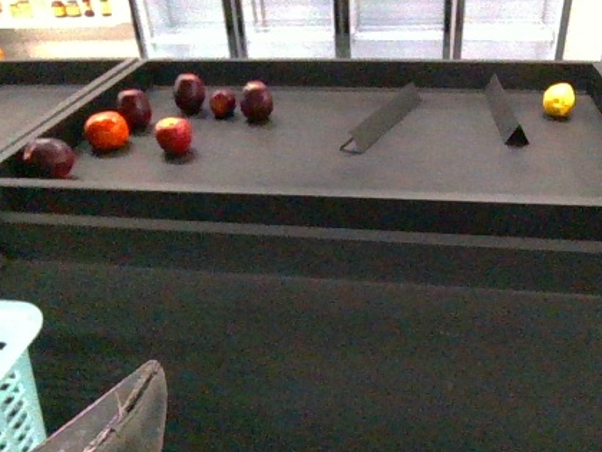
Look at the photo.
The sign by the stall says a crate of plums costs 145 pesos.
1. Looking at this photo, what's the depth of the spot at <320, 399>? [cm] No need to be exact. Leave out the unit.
61
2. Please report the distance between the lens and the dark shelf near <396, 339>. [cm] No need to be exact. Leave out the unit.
68
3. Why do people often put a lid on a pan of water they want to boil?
The lid keeps heat in, so the water boils sooner.
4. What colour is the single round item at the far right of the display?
Yellow
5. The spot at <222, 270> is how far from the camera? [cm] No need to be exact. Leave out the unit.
84
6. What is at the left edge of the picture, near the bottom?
A pale green plastic basket with holes
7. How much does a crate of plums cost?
145 pesos
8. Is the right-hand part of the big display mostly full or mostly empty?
Empty
